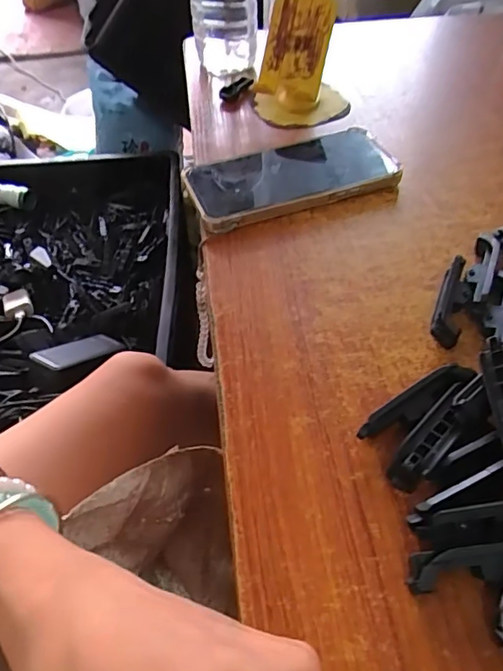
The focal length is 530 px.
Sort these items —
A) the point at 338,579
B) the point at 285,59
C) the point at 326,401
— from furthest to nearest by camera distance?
the point at 285,59 > the point at 326,401 > the point at 338,579

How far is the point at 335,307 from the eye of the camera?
35.2 cm

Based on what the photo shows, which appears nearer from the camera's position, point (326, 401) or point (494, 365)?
point (494, 365)

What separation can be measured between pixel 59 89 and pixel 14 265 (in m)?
1.345

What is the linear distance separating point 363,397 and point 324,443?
0.125ft

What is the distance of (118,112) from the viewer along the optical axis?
3.551ft

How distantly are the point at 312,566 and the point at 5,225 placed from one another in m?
0.926

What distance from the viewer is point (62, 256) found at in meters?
0.941

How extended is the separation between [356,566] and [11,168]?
1038 mm

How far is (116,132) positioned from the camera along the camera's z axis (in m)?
1.098

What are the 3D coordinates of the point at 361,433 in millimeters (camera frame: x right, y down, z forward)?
(58, 51, 275)

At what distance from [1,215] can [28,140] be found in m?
0.327

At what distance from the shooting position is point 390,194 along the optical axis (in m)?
0.430

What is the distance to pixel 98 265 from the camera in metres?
0.891

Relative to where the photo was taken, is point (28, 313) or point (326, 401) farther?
point (28, 313)

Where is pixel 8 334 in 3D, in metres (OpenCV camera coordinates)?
(-0.366, -0.002, 0.796)

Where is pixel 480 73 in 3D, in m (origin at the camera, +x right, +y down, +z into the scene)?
(0.253, -0.289, 0.583)

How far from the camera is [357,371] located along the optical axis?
31.6 centimetres

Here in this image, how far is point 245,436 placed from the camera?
288 millimetres

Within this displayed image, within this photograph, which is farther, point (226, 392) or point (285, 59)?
point (285, 59)

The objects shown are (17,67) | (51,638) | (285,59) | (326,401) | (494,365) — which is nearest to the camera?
(51,638)

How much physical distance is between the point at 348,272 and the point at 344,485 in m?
0.163

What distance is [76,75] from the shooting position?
1948mm
